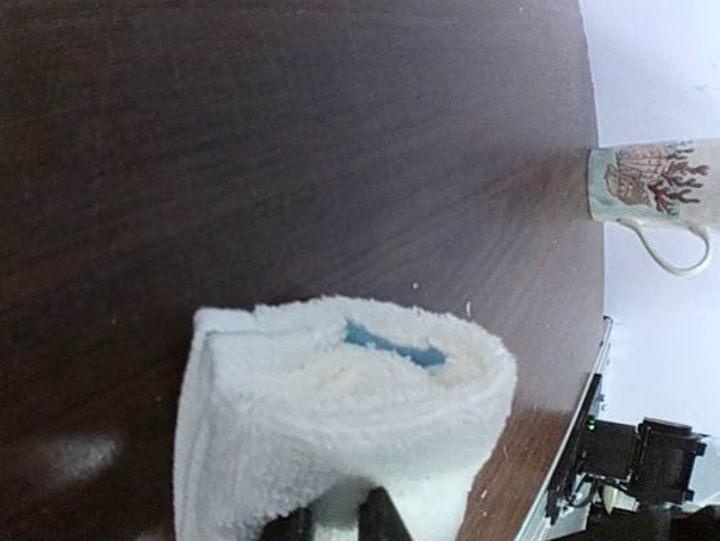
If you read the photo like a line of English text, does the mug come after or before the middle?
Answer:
After
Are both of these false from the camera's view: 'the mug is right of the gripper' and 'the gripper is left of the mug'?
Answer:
No
